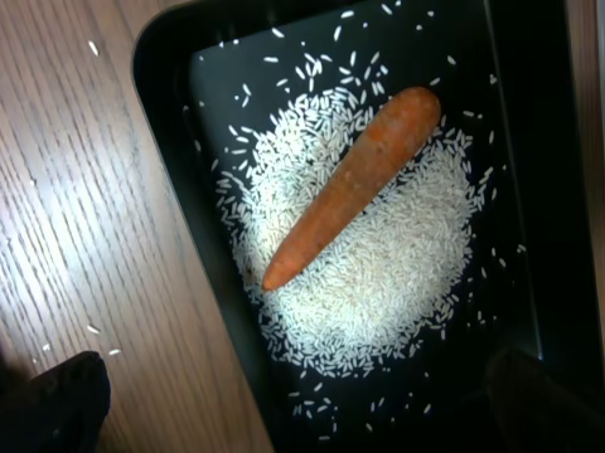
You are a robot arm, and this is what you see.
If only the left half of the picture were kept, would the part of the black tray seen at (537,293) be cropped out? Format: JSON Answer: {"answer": "yes"}
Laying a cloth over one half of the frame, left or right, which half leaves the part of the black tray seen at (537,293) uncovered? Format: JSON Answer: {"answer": "left"}
